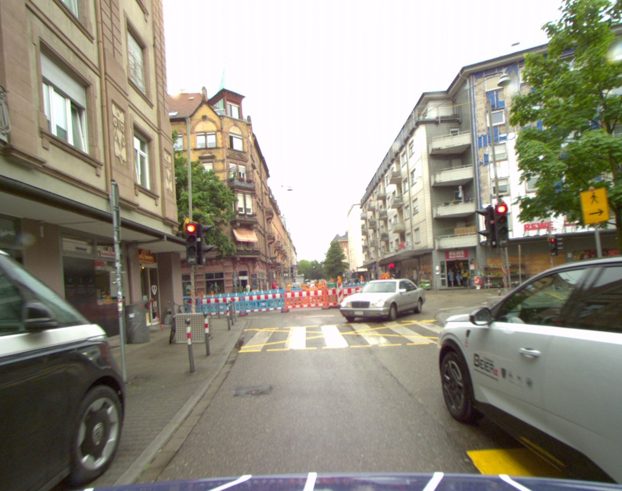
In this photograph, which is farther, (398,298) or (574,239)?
(574,239)

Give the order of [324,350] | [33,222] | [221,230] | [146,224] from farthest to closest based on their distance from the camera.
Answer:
1. [221,230]
2. [146,224]
3. [324,350]
4. [33,222]

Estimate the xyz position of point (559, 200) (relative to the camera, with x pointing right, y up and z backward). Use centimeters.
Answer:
(660, 117, -1009)

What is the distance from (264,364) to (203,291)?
104 feet

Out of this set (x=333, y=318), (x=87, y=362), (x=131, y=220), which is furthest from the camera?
(x=333, y=318)

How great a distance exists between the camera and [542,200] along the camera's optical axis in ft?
34.0

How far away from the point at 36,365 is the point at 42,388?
0.16 meters

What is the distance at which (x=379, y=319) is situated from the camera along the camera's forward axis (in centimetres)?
1251

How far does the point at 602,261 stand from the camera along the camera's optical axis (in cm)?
2647

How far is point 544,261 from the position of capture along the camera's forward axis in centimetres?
2796

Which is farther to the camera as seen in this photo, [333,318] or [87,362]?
[333,318]

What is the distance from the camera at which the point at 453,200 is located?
3271 centimetres

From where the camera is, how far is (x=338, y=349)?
864cm

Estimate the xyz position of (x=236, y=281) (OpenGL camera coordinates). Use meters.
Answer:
(-6.48, -3.23, -32.30)

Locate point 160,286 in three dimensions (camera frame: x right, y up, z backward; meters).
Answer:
(-5.98, -1.68, -14.78)

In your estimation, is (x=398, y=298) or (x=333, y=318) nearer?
(x=398, y=298)

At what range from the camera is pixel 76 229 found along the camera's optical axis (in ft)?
26.7

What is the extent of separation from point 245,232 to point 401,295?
27098mm

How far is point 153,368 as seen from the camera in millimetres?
7403

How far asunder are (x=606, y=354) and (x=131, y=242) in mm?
11102

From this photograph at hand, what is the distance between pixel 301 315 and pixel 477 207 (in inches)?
787

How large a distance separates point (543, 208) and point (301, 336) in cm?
752

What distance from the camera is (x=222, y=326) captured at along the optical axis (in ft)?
47.6
